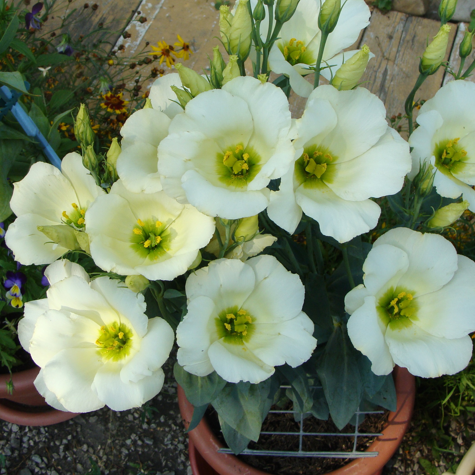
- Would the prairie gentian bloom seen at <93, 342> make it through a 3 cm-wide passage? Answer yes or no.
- no
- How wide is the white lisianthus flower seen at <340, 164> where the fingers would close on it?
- ~7.4 cm
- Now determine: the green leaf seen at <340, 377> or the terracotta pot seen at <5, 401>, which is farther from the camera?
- the terracotta pot
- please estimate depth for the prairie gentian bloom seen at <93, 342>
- ~44.0 cm
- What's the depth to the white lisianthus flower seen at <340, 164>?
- ~41.7 cm
